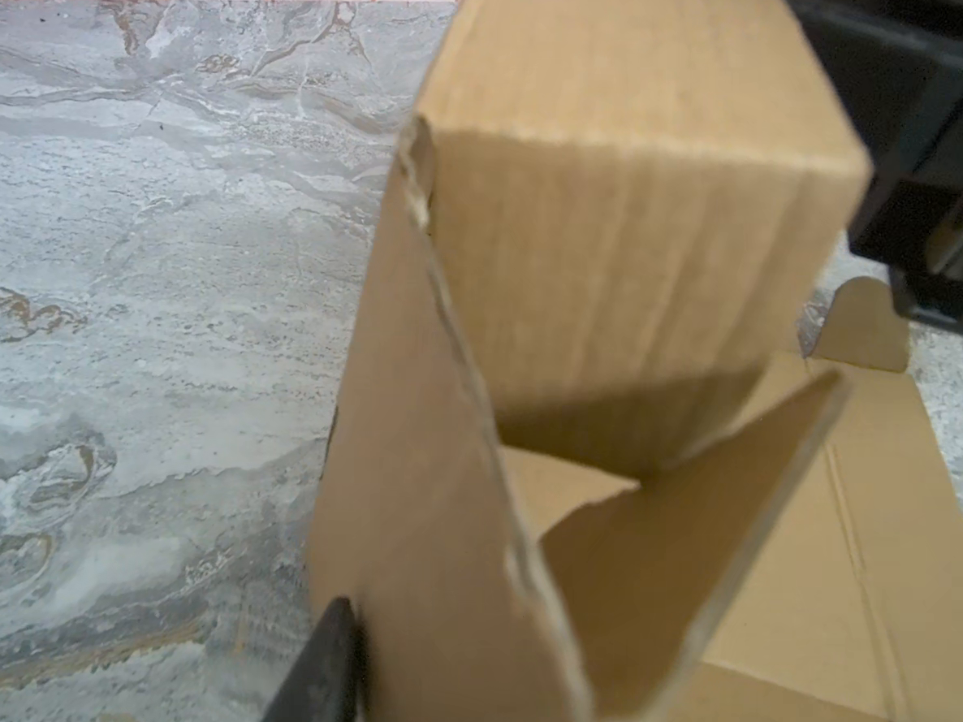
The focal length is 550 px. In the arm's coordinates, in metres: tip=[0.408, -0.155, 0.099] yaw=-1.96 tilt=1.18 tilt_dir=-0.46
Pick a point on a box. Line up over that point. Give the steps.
Box: pixel (628, 178)
Spot straight below the gripper: (387, 703)
Offset right in the picture ≈ 0.009 m
Offset up in the picture ≈ 0.025 m
Picture right, in the arm's axes = (cos(yaw), sin(yaw)) = (cos(-1.96), sin(-1.96)) = (-0.379, -0.925)
Picture up, in the arm's axes = (-sin(yaw), cos(yaw)) = (0.925, -0.379)
Move = offset right × picture right + offset up × picture up = 0.009 × (-0.379, -0.925) + 0.025 × (0.925, -0.379) = (0.020, -0.018) m
New position = tip + move = (0.408, -0.155) + (0.020, -0.018) = (0.428, -0.173) m
Distance to move = √(0.020² + (-0.018)²) = 0.027 m
Lined up already (within 0.02 m)? 0.027 ≥ 0.02, so no
